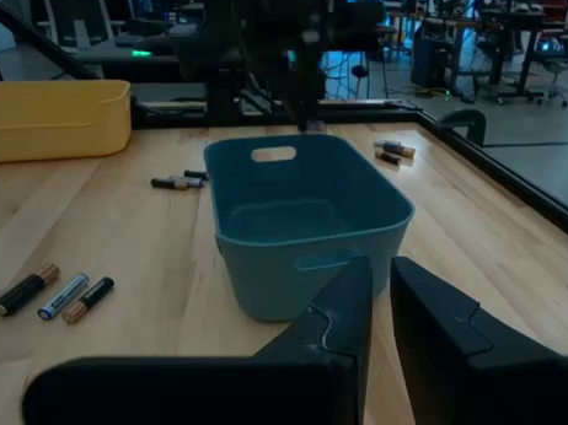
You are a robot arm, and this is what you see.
Is the copper-topped battery seen at x=15, y=297 situated to the left of the gripper?
Answer: yes
Which direction should the gripper move sideways to give the slim blue battery seen at x=68, y=294 a wide berth?
Answer: right
As the camera sees it, how much left or right, up or down, and forward or back does the teal bin seen at x=310, y=211 need to travel to get to the slim blue battery seen at x=68, y=294?
Answer: 0.176m to the left; 0.061m down; 0.127m back
When the copper-topped battery seen at x=15, y=297 is the comparison point, does the teal bin seen at x=310, y=211 sit closer to the camera or farther from it?
Answer: farther
To reach the teal bin seen at x=310, y=211, which vertical direction in the picture must the copper-topped battery seen at x=15, y=297 travel?
Answer: up
